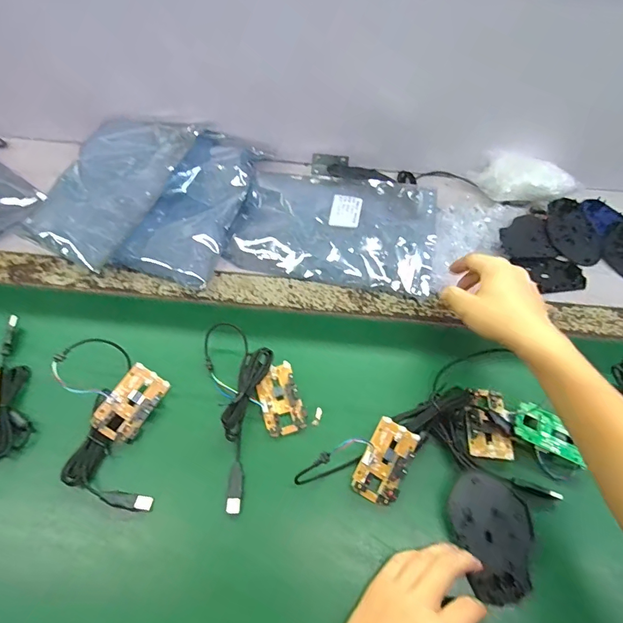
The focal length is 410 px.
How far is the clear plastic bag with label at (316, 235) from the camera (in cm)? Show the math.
Edges: (232, 224), (434, 254)
Physical span ≈ 28.6 cm
Span in pixels = √((434 - 232)² + (254 - 224)²) = 204 px
Distance from the camera = focal length · physical span / span in pixels = 410 · 28.6 / 204 = 57.5 cm
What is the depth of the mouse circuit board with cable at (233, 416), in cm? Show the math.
Edges: (213, 325), (240, 513)
Physical span ≈ 20.6 cm
Span in pixels = √((240 - 213)² + (513 - 325)²) = 190 px
Distance from the camera = focal length · physical span / span in pixels = 410 · 20.6 / 190 = 44.5 cm
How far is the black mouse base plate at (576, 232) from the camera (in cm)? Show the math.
Edges: (552, 202), (591, 266)
Physical span ≈ 11.0 cm
Span in pixels = √((591 - 552)² + (266 - 202)²) = 75 px
Distance from the camera = focal length · physical span / span in pixels = 410 · 11.0 / 75 = 60.1 cm
